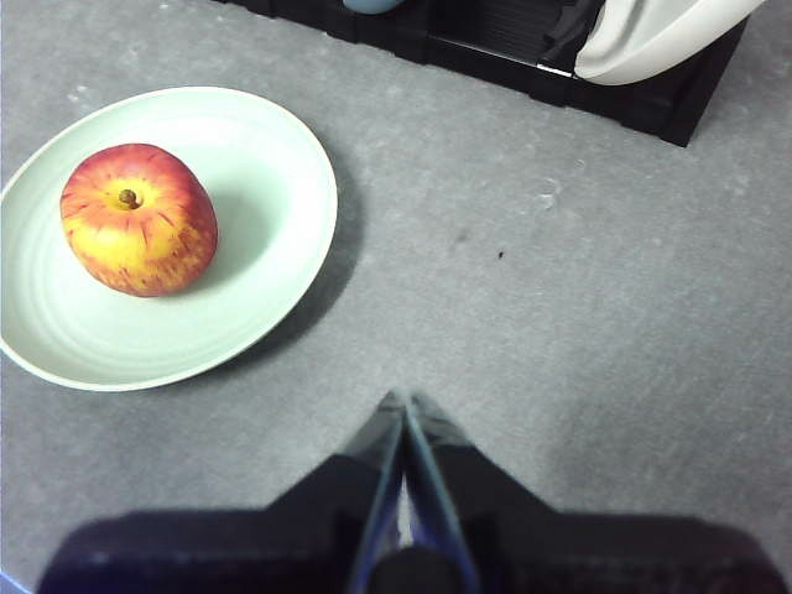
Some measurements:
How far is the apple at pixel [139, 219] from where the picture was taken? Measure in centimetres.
25.6cm.

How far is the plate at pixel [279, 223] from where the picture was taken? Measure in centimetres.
32.7cm.

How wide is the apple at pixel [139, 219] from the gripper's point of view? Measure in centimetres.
6.4cm.

